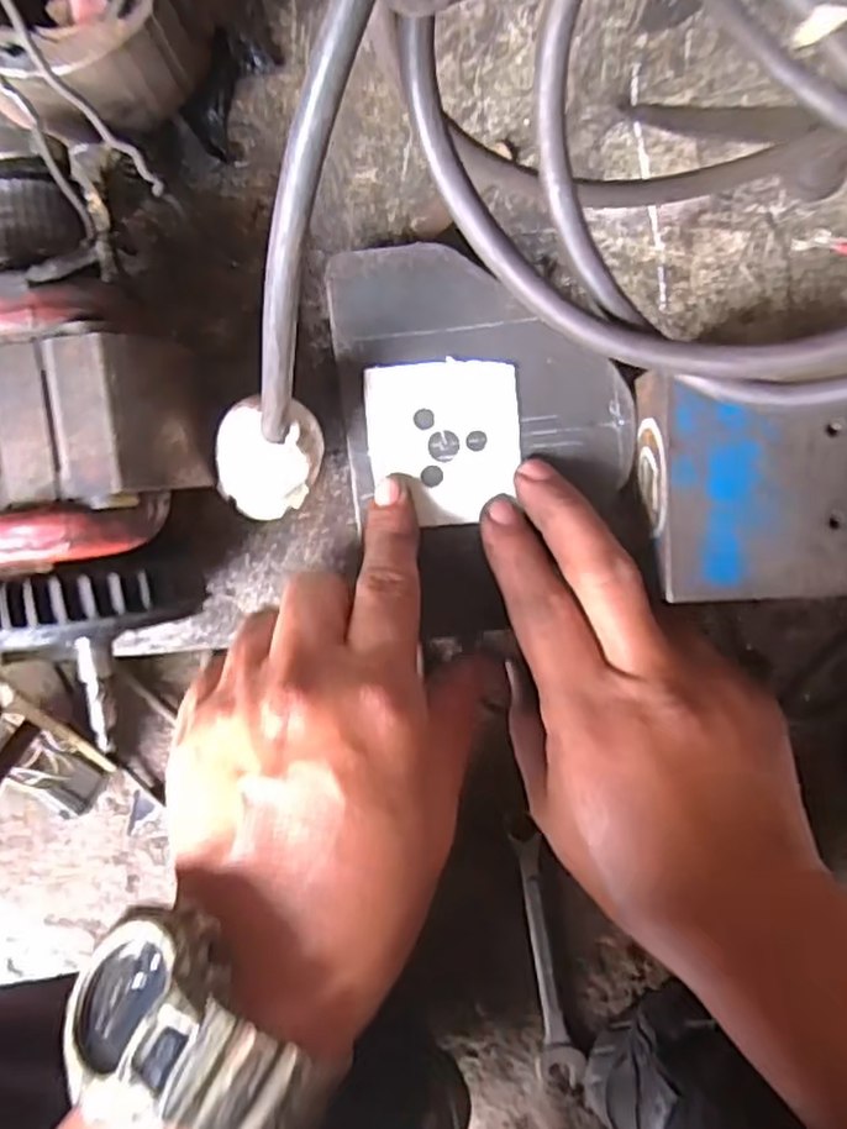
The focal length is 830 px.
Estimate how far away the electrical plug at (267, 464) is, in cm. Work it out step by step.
Edges: (257, 397), (257, 521)
Actual size: about 4.2 cm
Apparent size = 521 - 397 = 124 px
Depth = focal length * actual size / apparent size = 830 * 4.2 / 124 = 28.1 cm
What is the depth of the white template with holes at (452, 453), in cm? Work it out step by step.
Edges: (442, 360), (442, 526)
Actual size: about 6.1 cm
Apparent size = 526 - 360 = 166 px
Depth = focal length * actual size / apparent size = 830 * 6.1 / 166 = 30.5 cm
